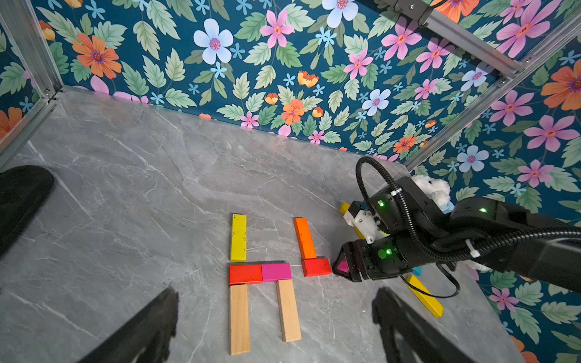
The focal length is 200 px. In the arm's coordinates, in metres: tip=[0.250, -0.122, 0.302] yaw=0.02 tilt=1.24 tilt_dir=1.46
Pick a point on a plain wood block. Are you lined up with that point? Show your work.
Plain wood block: pixel (285, 288)
Where the gripper would land if lowered vertically: (207, 354)
Offset right in the picture ≈ 0.118 m
Offset up in the picture ≈ 0.094 m
Picture right, in the arm's axes = (cos(yaw), sin(yaw)) = (cos(0.02), sin(0.02)) = (1.000, 0.020)
Picture up, in the arm's axes = (-sin(yaw), cos(yaw)) = (-0.020, 1.000)
Move = offset right * picture right + offset up * picture up = 0.118 * (1.000, 0.020) + 0.094 * (-0.020, 1.000) = (0.116, 0.096) m
Target = tip + move = (0.250, -0.122) + (0.116, 0.096) = (0.366, -0.026) m
Distance to move = sqrt(0.116^2 + 0.096^2) = 0.151 m
Lined up (within 0.02 m)? 0.151 >= 0.02, so no
